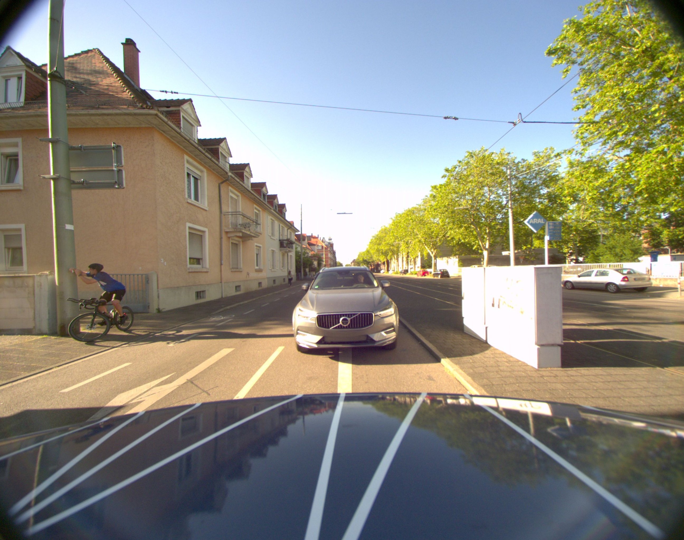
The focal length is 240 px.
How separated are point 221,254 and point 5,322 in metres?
8.49

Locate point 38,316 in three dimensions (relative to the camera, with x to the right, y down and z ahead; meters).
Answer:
(-7.34, 1.05, 5.79)

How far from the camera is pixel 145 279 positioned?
8910 mm

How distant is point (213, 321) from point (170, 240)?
13.5 ft

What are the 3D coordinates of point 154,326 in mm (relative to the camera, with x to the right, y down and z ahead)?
(-6104, 1742, 7767)

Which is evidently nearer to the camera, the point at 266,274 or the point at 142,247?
the point at 142,247

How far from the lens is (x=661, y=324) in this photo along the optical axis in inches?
233

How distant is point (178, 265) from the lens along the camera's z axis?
10.5 m

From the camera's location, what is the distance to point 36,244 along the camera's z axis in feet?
30.3

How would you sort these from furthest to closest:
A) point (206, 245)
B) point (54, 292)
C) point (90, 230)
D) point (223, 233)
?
1. point (223, 233)
2. point (206, 245)
3. point (90, 230)
4. point (54, 292)

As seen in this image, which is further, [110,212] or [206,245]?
[206,245]

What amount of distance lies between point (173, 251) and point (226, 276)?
465 centimetres

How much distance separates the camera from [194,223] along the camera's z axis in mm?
11619

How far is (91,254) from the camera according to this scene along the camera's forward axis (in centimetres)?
922

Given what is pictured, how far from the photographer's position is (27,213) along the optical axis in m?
9.20

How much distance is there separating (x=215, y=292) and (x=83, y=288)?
7.53m

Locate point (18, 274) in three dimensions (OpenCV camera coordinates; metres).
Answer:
(-12.59, 0.07, 9.32)

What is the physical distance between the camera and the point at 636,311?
7.61 m

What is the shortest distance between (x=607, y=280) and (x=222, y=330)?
20.2 metres

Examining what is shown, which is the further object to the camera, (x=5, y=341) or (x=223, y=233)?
(x=223, y=233)

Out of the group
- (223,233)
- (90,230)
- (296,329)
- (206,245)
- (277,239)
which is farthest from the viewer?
(277,239)

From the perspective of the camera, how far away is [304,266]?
3963cm

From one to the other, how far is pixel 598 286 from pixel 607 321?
1168 cm
